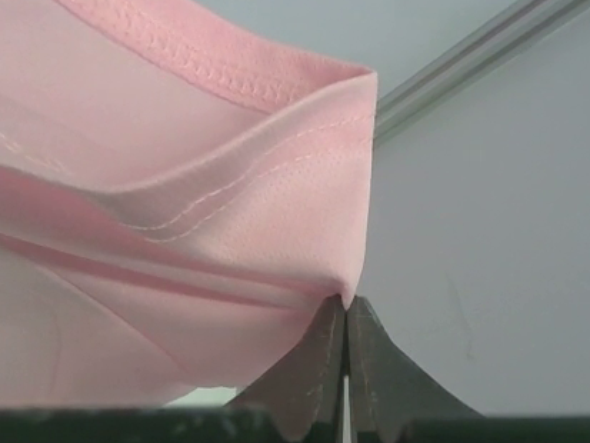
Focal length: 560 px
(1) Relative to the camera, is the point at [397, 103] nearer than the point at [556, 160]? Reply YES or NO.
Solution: NO
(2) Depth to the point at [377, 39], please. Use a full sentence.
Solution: Relative to the camera, the point at [377, 39] sits at a depth of 541 millimeters.
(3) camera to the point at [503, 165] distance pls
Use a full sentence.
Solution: The point at [503, 165] is at a depth of 499 millimeters.
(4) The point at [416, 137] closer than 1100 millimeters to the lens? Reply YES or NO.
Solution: YES
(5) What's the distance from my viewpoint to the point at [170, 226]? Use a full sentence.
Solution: From where the picture was taken, the point at [170, 226] is about 151 millimeters away.
